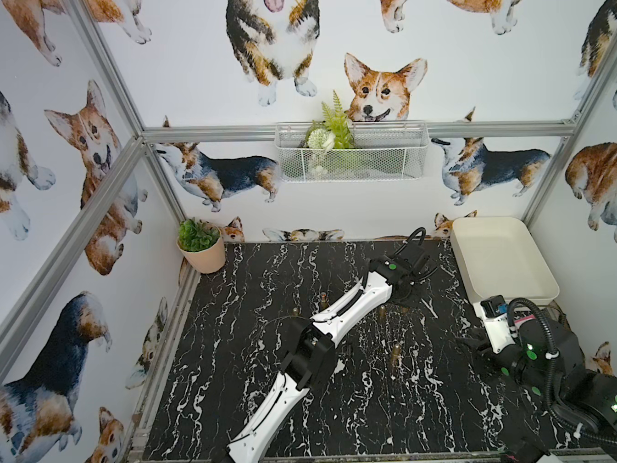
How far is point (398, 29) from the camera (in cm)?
78.5
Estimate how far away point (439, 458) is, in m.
0.81
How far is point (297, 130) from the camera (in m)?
0.92
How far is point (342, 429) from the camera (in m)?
0.83
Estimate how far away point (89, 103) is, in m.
0.77
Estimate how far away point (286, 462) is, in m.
0.81
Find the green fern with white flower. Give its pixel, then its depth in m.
(336, 132), 0.832 m
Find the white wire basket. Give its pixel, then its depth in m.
(337, 151), 0.857 m
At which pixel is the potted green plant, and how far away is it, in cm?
(201, 241), 105.4 cm
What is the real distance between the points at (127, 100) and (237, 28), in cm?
33.8
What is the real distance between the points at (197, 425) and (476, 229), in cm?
104.1
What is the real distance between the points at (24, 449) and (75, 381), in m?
0.14
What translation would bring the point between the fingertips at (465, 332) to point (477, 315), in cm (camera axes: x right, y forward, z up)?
-0.9, -8.3, 4.5
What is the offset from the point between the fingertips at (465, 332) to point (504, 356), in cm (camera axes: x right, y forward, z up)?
2.4, -11.7, -1.9
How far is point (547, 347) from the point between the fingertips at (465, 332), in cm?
22.0
